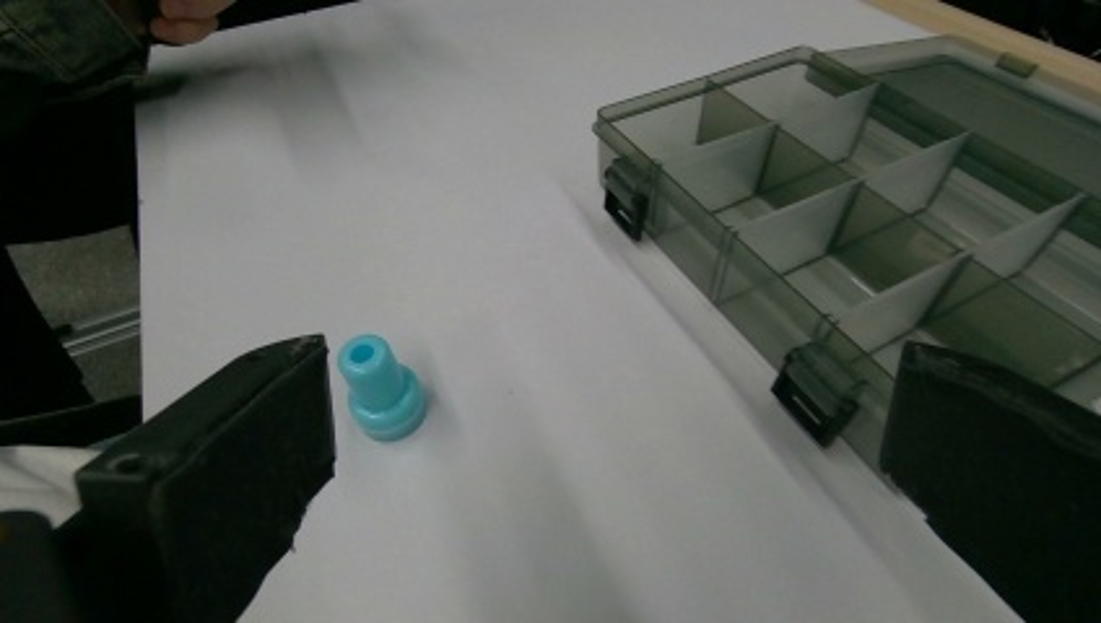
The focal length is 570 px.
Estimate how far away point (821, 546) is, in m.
0.174
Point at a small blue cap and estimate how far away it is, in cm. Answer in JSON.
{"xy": [383, 385], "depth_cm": 19.0}
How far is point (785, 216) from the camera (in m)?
0.215
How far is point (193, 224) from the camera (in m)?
0.295
